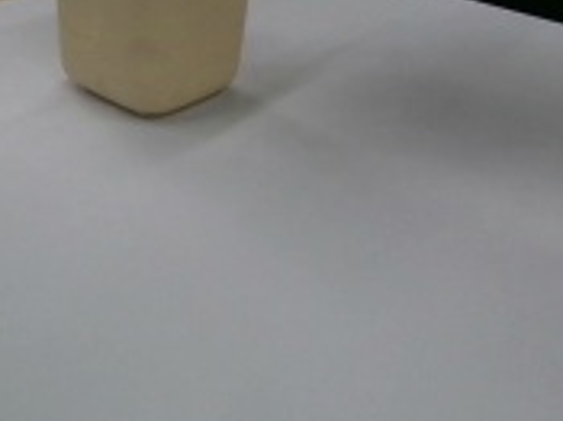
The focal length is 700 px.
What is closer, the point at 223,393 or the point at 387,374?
the point at 223,393

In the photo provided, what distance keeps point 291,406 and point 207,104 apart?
22.1cm

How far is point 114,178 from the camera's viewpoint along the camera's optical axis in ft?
1.05

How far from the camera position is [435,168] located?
1.225 ft

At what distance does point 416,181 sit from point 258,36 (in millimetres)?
195

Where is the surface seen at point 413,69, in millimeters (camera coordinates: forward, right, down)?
(484, 85, -93)

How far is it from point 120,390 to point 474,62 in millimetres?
380

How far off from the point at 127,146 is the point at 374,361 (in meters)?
0.17

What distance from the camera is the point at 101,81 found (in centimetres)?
36.9

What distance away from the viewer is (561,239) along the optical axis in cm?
33.3

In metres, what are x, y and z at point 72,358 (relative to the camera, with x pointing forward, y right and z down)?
(0.223, -0.070, 0.049)

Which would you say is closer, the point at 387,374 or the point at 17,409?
the point at 17,409

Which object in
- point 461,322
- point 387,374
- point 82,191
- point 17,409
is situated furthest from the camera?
point 82,191

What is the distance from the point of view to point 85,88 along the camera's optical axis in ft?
1.29

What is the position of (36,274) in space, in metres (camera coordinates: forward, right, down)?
(0.255, -0.093, 0.024)

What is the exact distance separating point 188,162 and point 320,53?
0.600ft

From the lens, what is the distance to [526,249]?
1.057 ft

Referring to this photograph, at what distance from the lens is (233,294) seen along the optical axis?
264 mm

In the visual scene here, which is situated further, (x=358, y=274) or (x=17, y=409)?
(x=358, y=274)

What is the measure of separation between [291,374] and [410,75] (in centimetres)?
29.2

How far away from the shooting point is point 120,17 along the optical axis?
1.125ft

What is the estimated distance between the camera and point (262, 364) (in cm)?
23.5

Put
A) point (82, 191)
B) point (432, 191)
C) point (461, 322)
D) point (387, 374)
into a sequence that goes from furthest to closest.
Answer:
point (432, 191) > point (82, 191) > point (461, 322) > point (387, 374)
